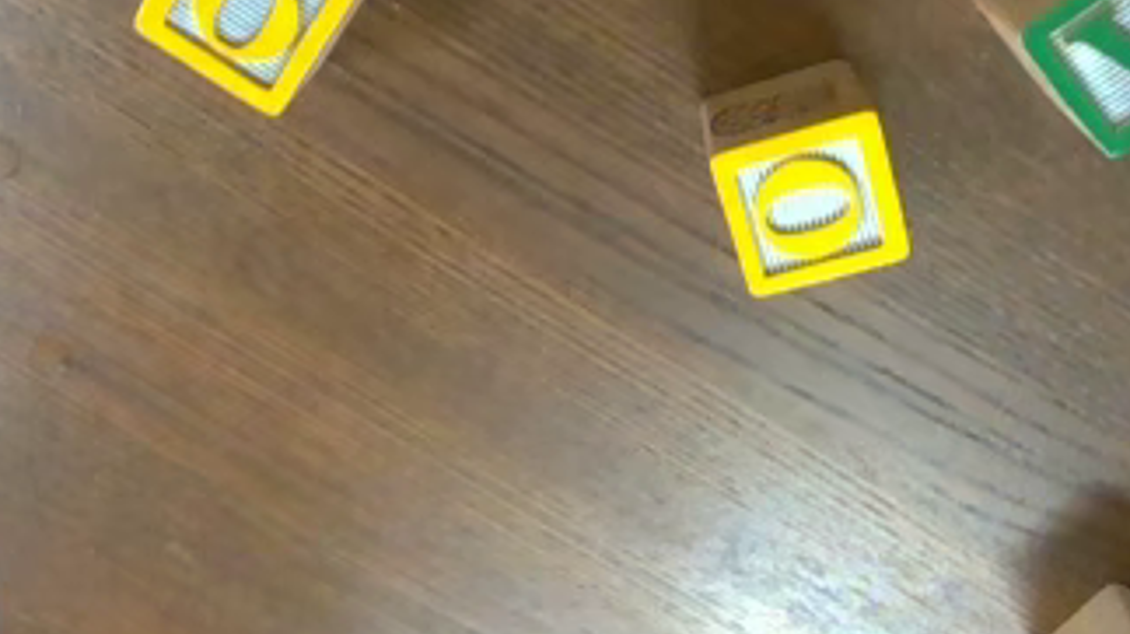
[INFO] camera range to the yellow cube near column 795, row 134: 199 mm.
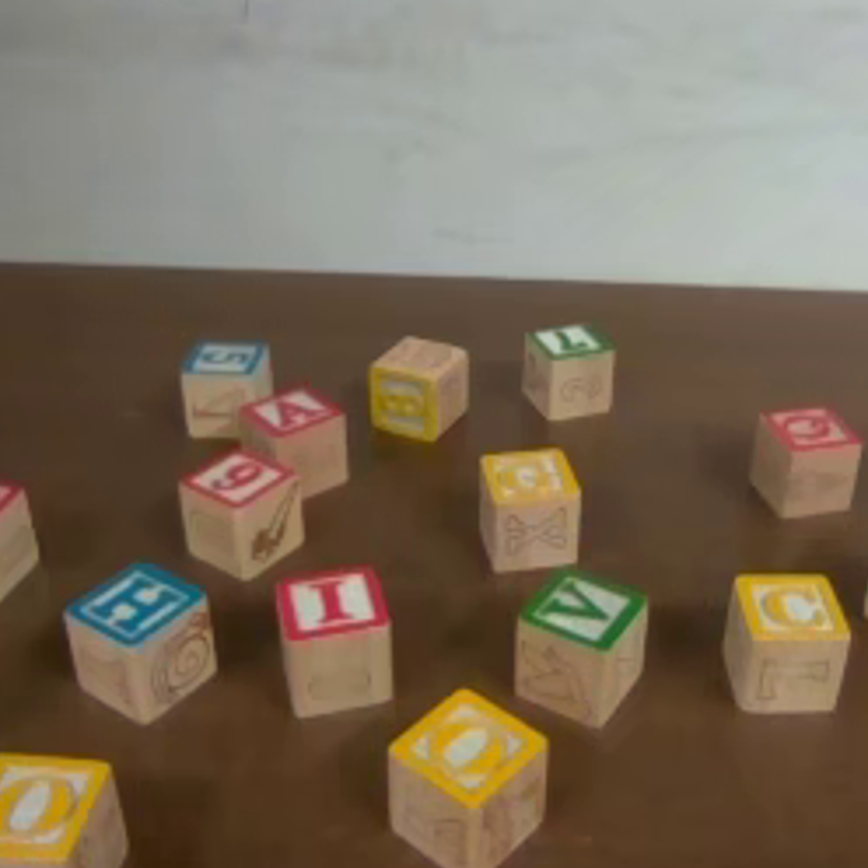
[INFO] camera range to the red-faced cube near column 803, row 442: 435 mm.
